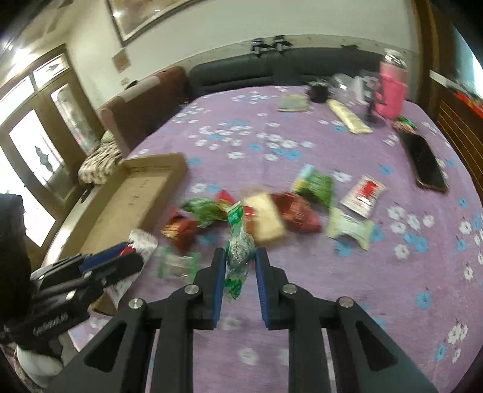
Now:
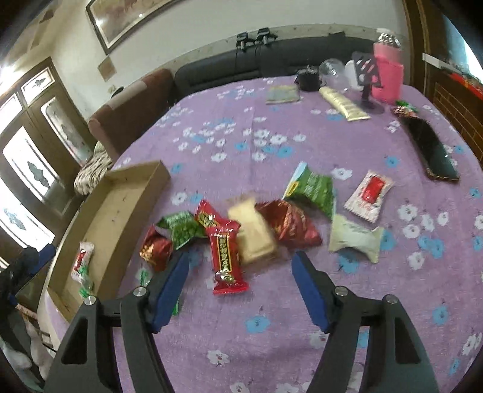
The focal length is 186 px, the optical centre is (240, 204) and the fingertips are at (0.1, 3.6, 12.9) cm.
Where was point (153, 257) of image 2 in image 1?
[177, 235]
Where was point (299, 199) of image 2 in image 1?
[304, 194]
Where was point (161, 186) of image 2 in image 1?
[180, 177]
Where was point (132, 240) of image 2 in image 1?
[152, 221]
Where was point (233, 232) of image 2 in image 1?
[250, 217]
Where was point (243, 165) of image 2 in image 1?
[257, 163]
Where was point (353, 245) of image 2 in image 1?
[348, 232]
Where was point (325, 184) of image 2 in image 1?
[326, 184]
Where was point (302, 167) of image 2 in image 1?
[308, 168]
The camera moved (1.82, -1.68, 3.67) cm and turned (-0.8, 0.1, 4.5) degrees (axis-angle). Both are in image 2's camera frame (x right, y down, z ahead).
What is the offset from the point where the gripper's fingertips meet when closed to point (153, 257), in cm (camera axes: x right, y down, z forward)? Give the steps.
Match in image 1: (177, 235)
Lens distortion: too large to triangulate
Estimated depth ≈ 17.7 cm
Right of the camera ≈ -9.4 cm
Down from the camera ≈ 5.6 cm
From the fingertips = (right, down, depth) - fingertips = (-9.4, 5.6, 17.7) - (0.1, 3.6, 12.9) = (-9.5, 2.0, 4.8) cm
Would the fingertips close on that exact spot? no
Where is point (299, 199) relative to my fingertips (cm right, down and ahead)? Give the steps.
Match in image 1: (304, 194)
Lens distortion: small
Corrected for the turn = (304, 194) rotated by (0.8, -0.1, -4.5) degrees = (303, 186)
Parallax in y = 186 - 199 = -13 px
Pixels from centre = 186 - 204 = -18 px
Depth = (focal length * move down - pixels from centre * move ahead) / parallax = (186 * (-1.68) - (-18) * 3.67) / (-13) = (-312.48 - (-66.06)) / (-13) = -246.42 / (-13) = 19.0 cm
Right of the camera = (x - centre x) * depth / focal length = (299 - 240) * 19.0 / 186 = 6.0 cm
Down from the camera = (y - centre y) * depth / focal length = (199 - 204) * 19.0 / 186 = -0.5 cm
From the fingertips = (right, down, depth) - fingertips = (6.0, -0.5, 19.0) - (0.1, 3.6, 12.9) = (5.9, -4.1, 6.1) cm
Would the fingertips close on that exact spot? no
